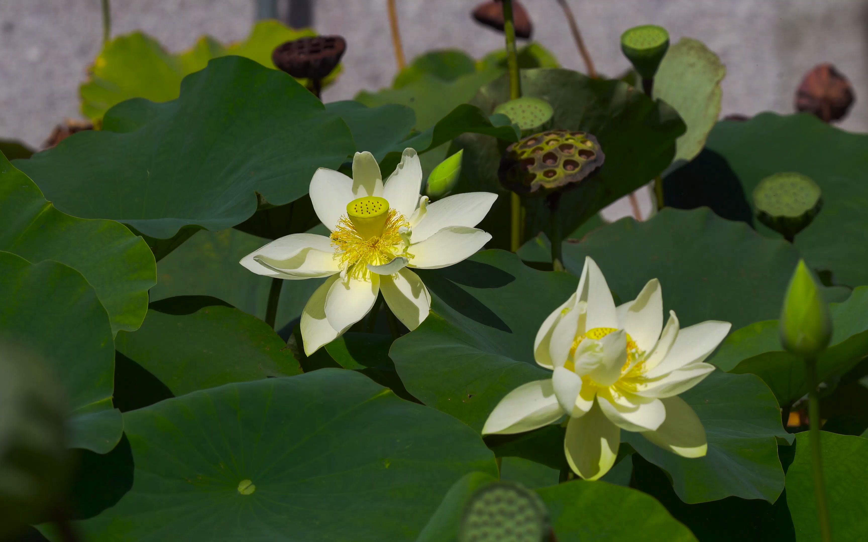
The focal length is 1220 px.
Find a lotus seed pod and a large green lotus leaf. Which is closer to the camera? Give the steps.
Lotus seed pod: at (549, 162), depth: about 119.1 cm
Large green lotus leaf: at (289, 462), depth: about 94.0 cm
Depths: 94.0 < 119.1
Closer: large green lotus leaf
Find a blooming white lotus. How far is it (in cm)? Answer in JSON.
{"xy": [372, 245], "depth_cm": 105.4}
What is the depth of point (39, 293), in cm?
97.6
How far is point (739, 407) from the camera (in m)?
1.072
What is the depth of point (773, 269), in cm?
132.8
